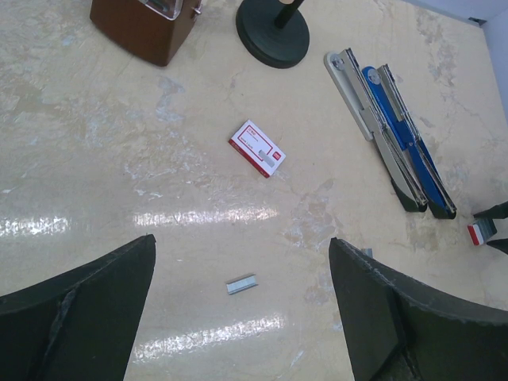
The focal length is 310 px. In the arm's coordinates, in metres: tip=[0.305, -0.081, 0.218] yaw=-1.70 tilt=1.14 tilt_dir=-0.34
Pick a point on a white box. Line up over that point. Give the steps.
White box: at (249, 140)
Spot straight below the gripper: (171, 259)
Gap right in the picture ≈ 0.083 m
Gap up in the picture ≈ 0.146 m
Picture right, in the arm's axes = (cos(yaw), sin(yaw)) = (cos(-1.70), sin(-1.70)) = (-0.129, -0.992)
Picture up, in the arm's axes = (-sin(yaw), cos(yaw)) = (0.992, -0.129)
Move = gap right × picture right + gap up × picture up = 0.083 × (-0.129, -0.992) + 0.146 × (0.992, -0.129) = (0.134, -0.101) m
New position = tip + move = (0.305, -0.081) + (0.134, -0.101) = (0.439, -0.182) m
Distance to move = √(0.134² + (-0.101)²) = 0.168 m
Lined up already (within 0.02 m)? 0.168 ≥ 0.02, so no
